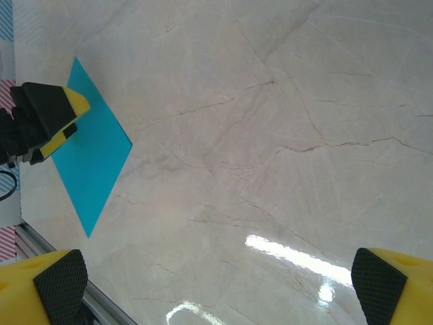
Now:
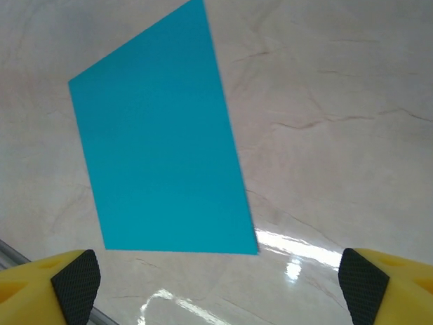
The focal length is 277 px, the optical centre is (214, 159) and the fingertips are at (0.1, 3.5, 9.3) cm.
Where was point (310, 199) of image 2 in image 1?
[310, 218]
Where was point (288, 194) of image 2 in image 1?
[290, 211]
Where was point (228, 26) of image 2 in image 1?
[241, 57]
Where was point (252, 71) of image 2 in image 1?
[261, 98]
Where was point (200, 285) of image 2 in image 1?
[210, 292]
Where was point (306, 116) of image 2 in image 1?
[307, 140]
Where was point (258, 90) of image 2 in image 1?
[266, 115]
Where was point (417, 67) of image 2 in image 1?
[406, 99]
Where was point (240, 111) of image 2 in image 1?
[249, 134]
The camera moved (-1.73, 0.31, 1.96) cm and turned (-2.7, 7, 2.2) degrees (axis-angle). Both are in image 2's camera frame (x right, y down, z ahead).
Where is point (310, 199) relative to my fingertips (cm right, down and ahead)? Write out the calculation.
Same point in image 1: (310, 218)
Lens distortion: small
With the camera's turn undone = (310, 218) rotated by (2.7, -7, -2.2) degrees = (275, 200)
Shift in x = 275 - 310 = -35 px
Pixels from centre = 275 - 214 = 61 px
Depth = (focal length * move right - pixels from centre * move ahead) / shift = (277 * (-1.73) - 61 * 1.96) / (-35) = (-479.21 - 119.56) / (-35) = -598.77 / (-35) = 17.1 cm
Right of the camera = (x - centre x) * depth / focal length = (310 - 214) * 17.1 / 277 = 5.9 cm
Down from the camera = (y - centre y) * depth / focal length = (199 - 159) * 17.1 / 277 = 2.5 cm
From the fingertips = (right, down, depth) - fingertips = (5.9, 2.5, 17.1) - (0.1, 3.5, 9.3) = (5.8, -1.0, 7.8) cm
Would closing now pinch that exact spot? no
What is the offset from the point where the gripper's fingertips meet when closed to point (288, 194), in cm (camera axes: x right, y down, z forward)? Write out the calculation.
Same point in image 1: (290, 211)
Lens distortion: small
With the camera's turn undone = (290, 211) rotated by (2.7, -7, -2.2) degrees = (256, 194)
Shift in x = 256 - 288 = -32 px
Pixels from centre = 256 - 214 = 42 px
Depth = (focal length * move right - pixels from centre * move ahead) / shift = (277 * (-1.73) - 42 * 1.96) / (-32) = (-479.21 - 82.32) / (-32) = -561.53 / (-32) = 17.5 cm
Right of the camera = (x - centre x) * depth / focal length = (288 - 214) * 17.5 / 277 = 4.7 cm
Down from the camera = (y - centre y) * depth / focal length = (194 - 159) * 17.5 / 277 = 2.2 cm
From the fingertips = (right, down, depth) - fingertips = (4.7, 2.2, 17.5) - (0.1, 3.5, 9.3) = (4.6, -1.3, 8.2) cm
Would closing now pinch that exact spot? no
